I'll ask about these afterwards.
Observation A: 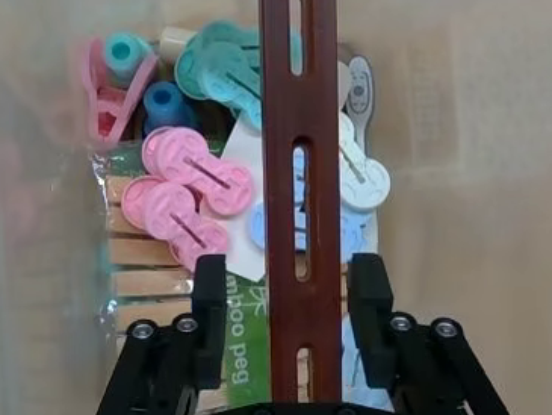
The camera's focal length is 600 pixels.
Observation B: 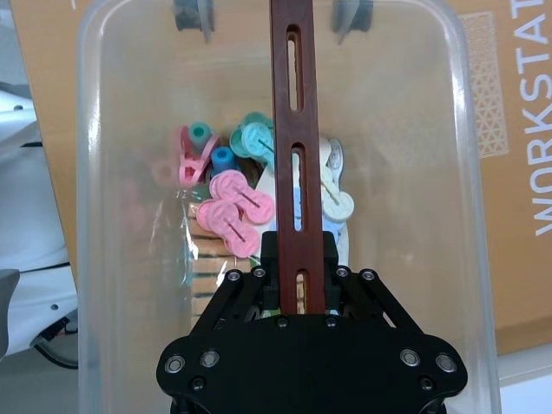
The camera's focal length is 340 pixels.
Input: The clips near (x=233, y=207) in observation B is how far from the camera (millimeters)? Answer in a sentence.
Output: It's 279 mm away.
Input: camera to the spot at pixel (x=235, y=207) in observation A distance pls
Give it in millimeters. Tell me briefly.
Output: Close to 278 mm.
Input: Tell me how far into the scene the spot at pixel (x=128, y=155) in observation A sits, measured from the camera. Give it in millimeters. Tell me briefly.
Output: Roughly 294 mm from the viewpoint.
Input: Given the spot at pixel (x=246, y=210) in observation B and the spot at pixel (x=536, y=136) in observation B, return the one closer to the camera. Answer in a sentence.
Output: Pretty sure it's the spot at pixel (x=246, y=210) in observation B.
